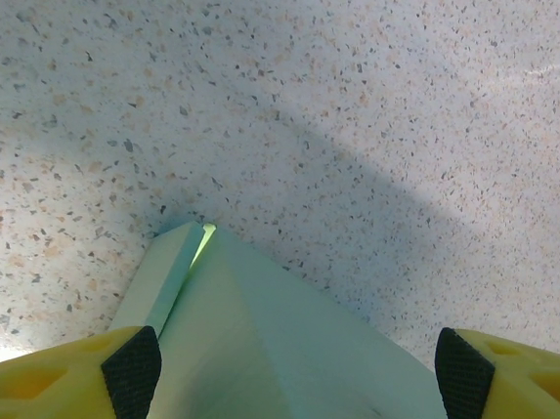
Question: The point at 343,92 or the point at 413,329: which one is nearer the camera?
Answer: point at 343,92

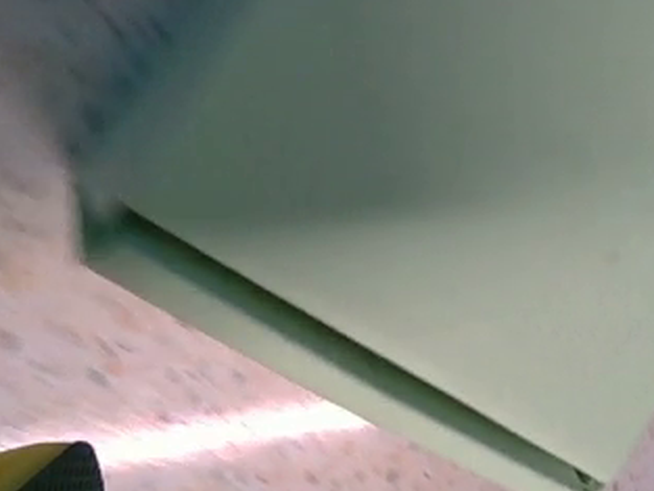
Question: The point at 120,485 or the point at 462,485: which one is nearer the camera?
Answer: point at 120,485

